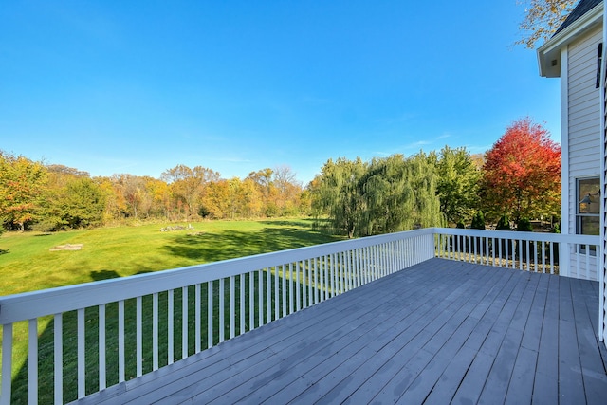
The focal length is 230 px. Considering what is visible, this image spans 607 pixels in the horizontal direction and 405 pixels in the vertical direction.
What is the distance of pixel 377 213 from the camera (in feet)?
28.0

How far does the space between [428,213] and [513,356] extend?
6.71 m

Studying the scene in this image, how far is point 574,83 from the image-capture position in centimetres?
392

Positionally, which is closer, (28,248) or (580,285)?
(580,285)

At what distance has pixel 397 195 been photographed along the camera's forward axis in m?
8.05

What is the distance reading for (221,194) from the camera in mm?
23359

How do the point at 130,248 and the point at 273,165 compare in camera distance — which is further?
the point at 273,165

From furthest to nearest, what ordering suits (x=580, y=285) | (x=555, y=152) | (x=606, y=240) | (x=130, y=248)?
(x=130, y=248), (x=555, y=152), (x=580, y=285), (x=606, y=240)

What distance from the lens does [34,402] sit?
114 centimetres

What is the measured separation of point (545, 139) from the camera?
748cm

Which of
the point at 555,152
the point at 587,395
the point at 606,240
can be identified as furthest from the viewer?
the point at 555,152

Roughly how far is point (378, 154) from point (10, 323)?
10.3 m

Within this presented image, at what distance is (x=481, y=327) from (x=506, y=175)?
25.0ft

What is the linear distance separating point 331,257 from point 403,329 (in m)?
1.13

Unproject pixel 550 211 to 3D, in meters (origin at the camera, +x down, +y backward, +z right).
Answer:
(0.27, -7.11, 7.73)

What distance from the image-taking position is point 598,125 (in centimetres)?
348

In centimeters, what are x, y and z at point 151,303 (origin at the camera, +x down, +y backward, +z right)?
(180, -404, -270)

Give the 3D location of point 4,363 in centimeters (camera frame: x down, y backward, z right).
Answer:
(73, -103, -136)

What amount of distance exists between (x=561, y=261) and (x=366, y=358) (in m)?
4.45

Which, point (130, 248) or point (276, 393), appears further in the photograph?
point (130, 248)

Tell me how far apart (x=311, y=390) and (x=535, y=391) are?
133 cm

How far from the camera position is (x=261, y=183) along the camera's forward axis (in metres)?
27.3

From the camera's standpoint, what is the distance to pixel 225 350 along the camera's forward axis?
5.99ft
